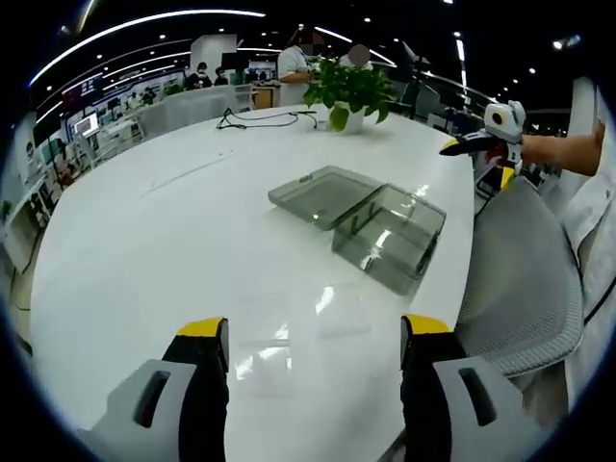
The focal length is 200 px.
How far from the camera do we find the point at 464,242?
0.29m

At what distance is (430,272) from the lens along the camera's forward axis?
24.1 centimetres

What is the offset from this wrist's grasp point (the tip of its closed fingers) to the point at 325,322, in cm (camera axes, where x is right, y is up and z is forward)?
(0.9, -3.3, 7.0)

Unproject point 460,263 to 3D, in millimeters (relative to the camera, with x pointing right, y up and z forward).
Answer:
(234, -52, 256)

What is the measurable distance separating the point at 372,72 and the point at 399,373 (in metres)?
0.79

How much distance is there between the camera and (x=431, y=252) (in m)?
0.21

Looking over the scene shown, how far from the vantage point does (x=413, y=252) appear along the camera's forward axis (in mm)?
266

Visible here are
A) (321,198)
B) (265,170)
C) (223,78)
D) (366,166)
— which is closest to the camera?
(321,198)

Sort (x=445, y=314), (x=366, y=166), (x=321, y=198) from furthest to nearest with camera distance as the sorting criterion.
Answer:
(x=366, y=166), (x=321, y=198), (x=445, y=314)

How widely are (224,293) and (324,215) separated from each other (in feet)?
0.52

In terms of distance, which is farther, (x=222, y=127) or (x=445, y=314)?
(x=222, y=127)

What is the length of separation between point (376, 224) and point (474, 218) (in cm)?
28.4

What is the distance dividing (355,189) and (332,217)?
10.1 cm

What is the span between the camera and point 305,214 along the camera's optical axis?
25.7 cm

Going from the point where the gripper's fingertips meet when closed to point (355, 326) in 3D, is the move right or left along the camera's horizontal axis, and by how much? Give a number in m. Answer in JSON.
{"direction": "right", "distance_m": 0.039}

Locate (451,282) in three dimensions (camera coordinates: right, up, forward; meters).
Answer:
(0.195, -0.073, 0.228)

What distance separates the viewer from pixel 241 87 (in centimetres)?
227.7

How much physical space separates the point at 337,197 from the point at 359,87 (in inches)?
19.62

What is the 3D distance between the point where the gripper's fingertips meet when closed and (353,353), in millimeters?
82

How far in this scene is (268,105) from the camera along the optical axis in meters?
3.83

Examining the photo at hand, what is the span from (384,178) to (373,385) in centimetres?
40.8

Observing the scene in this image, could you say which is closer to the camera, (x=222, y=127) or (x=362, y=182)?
(x=362, y=182)

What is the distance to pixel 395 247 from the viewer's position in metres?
0.27

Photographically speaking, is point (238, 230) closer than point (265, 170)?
Yes

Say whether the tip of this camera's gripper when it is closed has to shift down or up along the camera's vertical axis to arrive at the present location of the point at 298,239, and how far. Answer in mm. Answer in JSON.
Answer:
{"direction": "up", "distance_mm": 47}

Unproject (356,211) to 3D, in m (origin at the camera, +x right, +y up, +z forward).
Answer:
(0.060, 0.026, 0.272)

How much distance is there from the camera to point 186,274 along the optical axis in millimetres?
206
